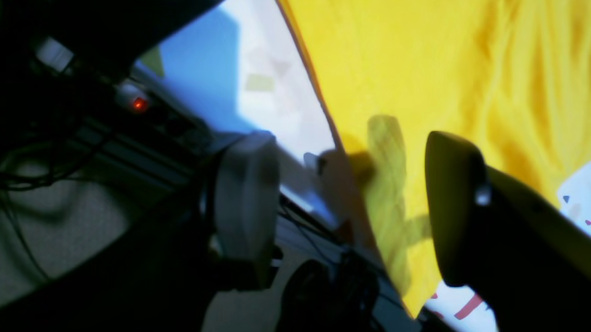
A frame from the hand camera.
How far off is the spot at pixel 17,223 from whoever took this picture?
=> 0.750 metres from the camera.
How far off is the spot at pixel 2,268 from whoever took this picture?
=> 0.760 metres from the camera.
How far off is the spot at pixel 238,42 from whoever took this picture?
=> 0.111 metres from the camera.
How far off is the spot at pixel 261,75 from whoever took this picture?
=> 0.116 metres from the camera.
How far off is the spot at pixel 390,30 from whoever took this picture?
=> 0.127 metres from the camera.
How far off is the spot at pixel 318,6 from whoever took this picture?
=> 0.117 metres from the camera.
